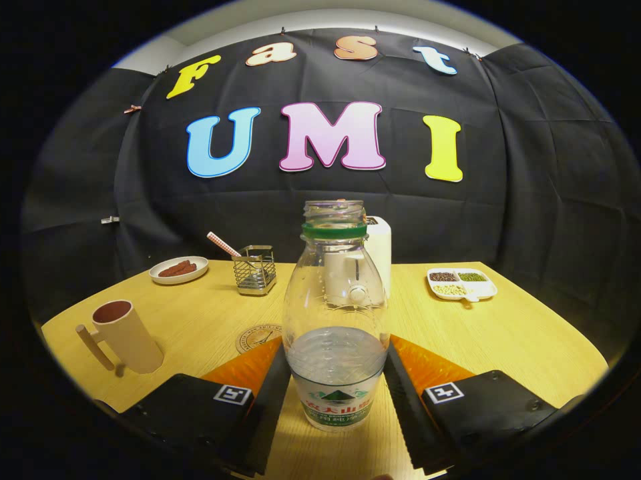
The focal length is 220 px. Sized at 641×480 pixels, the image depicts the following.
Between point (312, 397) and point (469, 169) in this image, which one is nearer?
point (312, 397)

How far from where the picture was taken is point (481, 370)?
16.0cm

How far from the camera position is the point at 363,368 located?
0.093 meters

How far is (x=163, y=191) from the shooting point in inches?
28.70

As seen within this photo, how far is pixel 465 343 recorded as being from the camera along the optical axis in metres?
0.222

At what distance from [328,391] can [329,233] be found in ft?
0.327

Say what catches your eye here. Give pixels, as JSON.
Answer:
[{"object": "clear bottle", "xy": [336, 313]}, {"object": "wire holder", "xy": [255, 269]}, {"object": "cup", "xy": [125, 335]}]

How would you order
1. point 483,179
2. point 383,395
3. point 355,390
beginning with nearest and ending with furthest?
point 355,390, point 383,395, point 483,179

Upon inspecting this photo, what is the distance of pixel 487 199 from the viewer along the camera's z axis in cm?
60.1

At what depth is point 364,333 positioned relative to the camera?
0.095m

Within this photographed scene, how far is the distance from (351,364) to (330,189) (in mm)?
612

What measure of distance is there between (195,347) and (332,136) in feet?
2.285

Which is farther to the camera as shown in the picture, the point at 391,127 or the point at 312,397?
the point at 391,127

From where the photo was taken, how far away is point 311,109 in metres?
0.601

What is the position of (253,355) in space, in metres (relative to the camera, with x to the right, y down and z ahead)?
(-0.042, 0.079, 0.110)

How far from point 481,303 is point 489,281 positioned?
0.296 ft

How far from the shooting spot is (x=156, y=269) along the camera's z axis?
55.7cm

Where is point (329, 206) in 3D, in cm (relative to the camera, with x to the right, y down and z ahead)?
(0.4, -1.7, 9.7)
